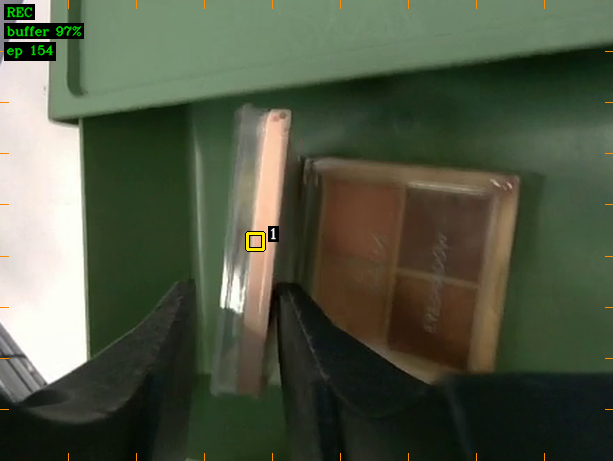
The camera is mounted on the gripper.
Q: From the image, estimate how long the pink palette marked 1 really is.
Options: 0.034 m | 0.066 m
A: 0.066 m
